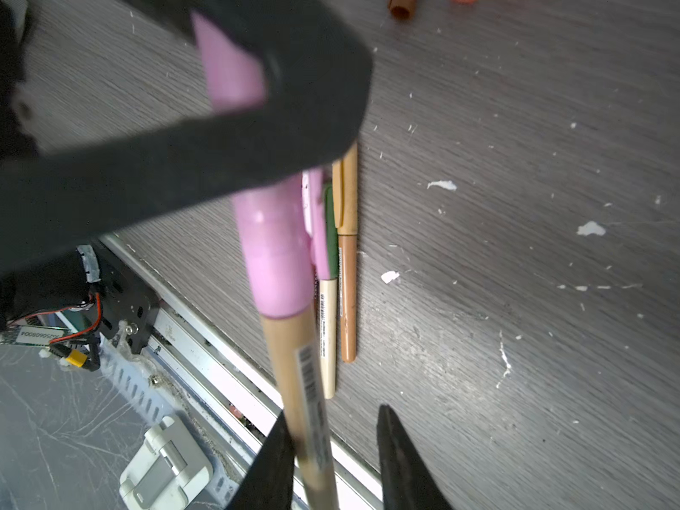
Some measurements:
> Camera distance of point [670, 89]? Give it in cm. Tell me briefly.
From the lens, point [670, 89] is about 12.9 centimeters away.
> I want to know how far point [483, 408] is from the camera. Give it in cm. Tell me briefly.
Looking through the camera, point [483, 408] is about 16.8 centimeters away.
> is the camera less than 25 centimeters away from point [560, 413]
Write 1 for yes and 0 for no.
1
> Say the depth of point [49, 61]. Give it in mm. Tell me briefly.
The distance between the lens and point [49, 61] is 298 millimeters.
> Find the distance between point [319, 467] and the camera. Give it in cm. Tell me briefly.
Point [319, 467] lies at roughly 7.1 centimeters from the camera.
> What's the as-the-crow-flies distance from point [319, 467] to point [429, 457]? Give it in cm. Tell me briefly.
The distance from point [319, 467] to point [429, 457] is 14.7 centimeters.
